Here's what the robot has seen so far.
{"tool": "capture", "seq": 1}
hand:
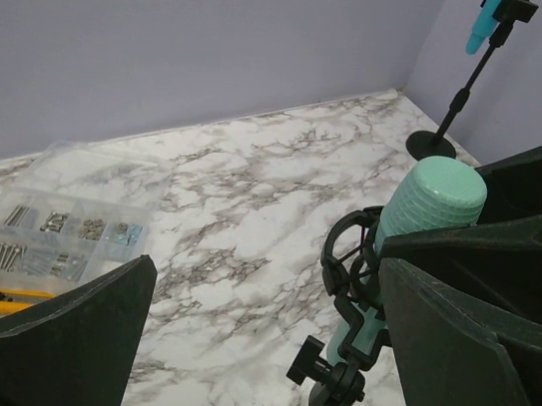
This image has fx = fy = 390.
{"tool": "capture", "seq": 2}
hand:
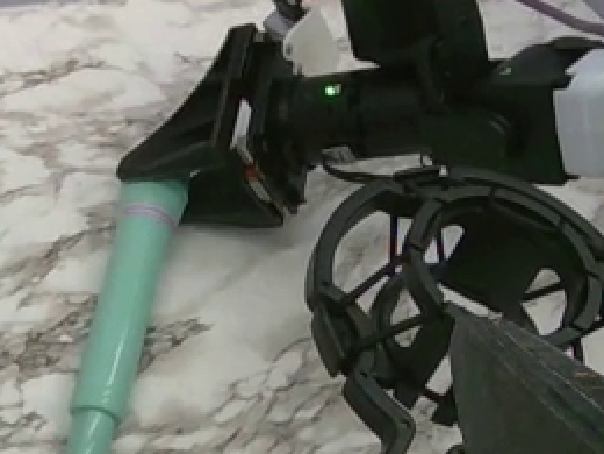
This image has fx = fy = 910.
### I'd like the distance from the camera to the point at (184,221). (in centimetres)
about 62.0 centimeters

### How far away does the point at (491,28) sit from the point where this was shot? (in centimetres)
about 88.8 centimeters

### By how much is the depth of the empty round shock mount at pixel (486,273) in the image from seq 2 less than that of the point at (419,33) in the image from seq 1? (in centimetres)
63.4 centimeters

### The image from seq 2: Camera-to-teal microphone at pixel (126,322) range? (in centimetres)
about 53.5 centimeters

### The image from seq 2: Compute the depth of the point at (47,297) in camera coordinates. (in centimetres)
about 56.4 centimeters

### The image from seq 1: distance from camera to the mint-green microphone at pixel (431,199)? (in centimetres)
about 17.3 centimeters

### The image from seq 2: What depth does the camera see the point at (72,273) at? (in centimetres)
about 58.1 centimeters

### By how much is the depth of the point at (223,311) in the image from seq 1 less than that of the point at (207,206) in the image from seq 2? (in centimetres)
9.2 centimeters

